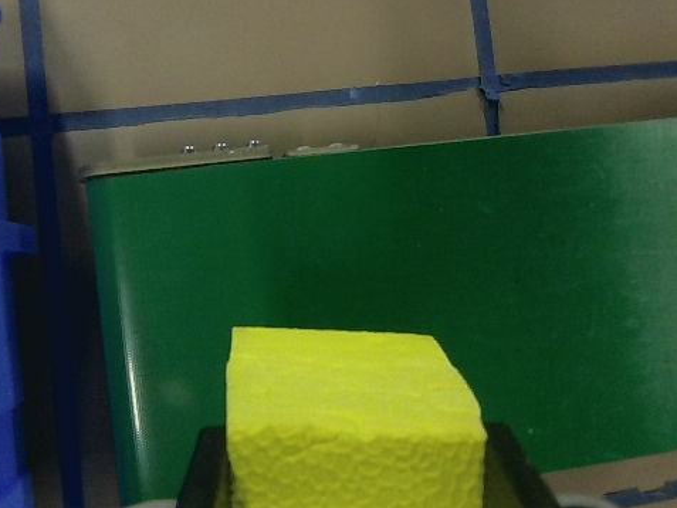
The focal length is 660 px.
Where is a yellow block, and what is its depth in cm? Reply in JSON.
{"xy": [358, 436], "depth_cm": 14.6}
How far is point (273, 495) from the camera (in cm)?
14.5
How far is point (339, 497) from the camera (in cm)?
14.6
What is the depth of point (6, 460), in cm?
28.3
